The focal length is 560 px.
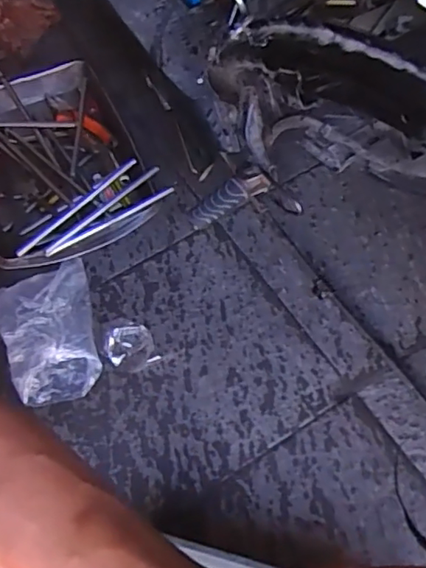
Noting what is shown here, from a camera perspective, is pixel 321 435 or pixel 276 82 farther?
pixel 321 435

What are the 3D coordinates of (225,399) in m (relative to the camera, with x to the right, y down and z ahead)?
(0.015, 0.140, 0.694)

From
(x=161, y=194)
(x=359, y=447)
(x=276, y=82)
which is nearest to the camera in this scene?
(x=276, y=82)

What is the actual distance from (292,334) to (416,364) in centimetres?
15.4

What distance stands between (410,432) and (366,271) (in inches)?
8.34

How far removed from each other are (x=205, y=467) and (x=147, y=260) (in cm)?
28.4

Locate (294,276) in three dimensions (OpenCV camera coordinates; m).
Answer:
(0.109, -0.011, 0.767)

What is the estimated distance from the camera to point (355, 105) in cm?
53.5

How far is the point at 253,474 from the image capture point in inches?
25.76

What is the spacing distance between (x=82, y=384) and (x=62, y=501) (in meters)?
0.371

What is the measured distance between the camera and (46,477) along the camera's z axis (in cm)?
33.8

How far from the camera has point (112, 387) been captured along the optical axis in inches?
27.41

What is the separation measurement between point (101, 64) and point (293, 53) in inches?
21.76

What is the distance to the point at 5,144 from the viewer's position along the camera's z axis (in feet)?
2.792

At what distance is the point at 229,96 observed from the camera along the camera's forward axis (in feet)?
2.391

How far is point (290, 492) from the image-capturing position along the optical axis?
2.118ft

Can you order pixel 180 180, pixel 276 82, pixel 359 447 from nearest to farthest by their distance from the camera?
1. pixel 276 82
2. pixel 359 447
3. pixel 180 180

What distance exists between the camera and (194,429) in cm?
67.8

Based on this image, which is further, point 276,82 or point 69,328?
point 69,328

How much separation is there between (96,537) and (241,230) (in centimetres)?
54.2

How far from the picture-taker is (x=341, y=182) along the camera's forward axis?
2.756ft

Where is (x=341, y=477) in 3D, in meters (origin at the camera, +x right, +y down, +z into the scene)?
(0.143, 0.217, 0.655)

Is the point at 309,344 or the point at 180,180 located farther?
the point at 180,180
